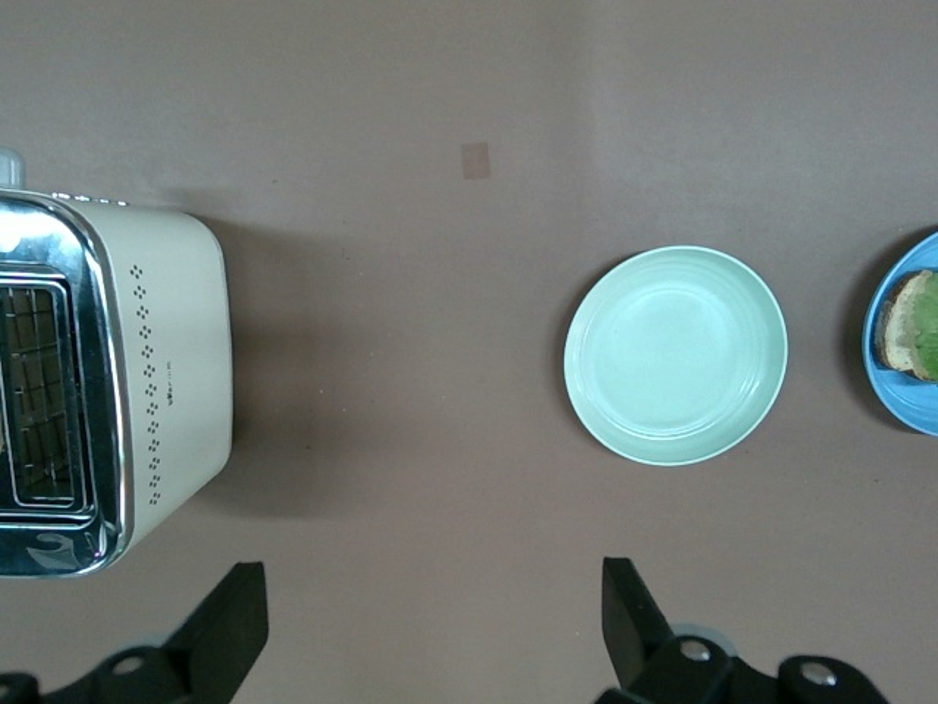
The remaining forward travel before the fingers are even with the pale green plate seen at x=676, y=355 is 14 inches.
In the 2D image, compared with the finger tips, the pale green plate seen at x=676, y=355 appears higher.
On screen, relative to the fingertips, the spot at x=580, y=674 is lower.
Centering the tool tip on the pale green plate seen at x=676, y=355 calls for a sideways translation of 8 inches to the right.
